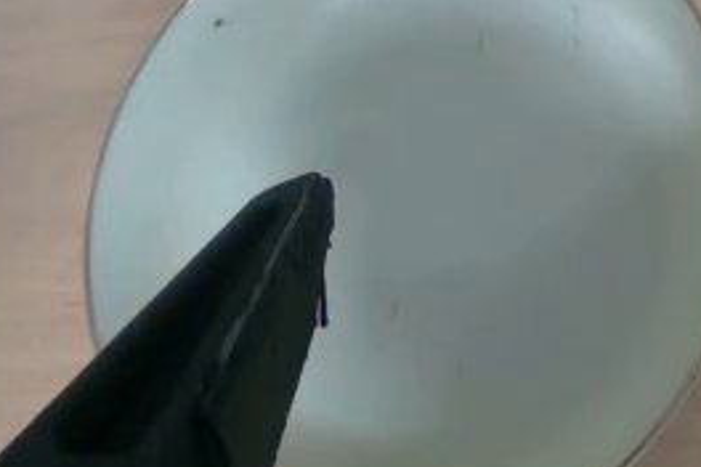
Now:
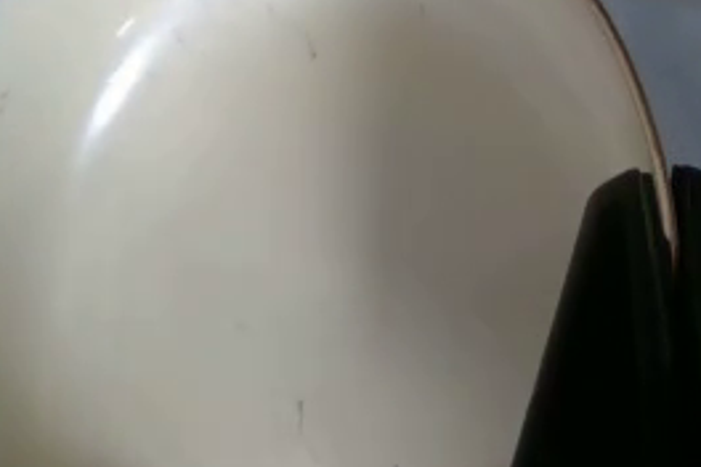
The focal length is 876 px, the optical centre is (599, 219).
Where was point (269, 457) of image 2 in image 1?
out of view
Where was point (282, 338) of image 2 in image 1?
out of view
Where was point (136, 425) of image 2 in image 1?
out of view
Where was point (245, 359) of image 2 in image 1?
out of view
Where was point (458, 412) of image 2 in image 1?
out of view
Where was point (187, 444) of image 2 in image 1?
out of view
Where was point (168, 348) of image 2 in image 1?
out of view
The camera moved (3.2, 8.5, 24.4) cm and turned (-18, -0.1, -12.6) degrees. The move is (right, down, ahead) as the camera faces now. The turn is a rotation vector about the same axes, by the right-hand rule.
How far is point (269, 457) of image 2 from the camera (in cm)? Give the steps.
In image 1: out of view, so can't triangulate
Depth by eye: about 17.0 cm
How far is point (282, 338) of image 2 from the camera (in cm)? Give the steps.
In image 1: out of view, so can't triangulate
Depth by eye: about 17.0 cm
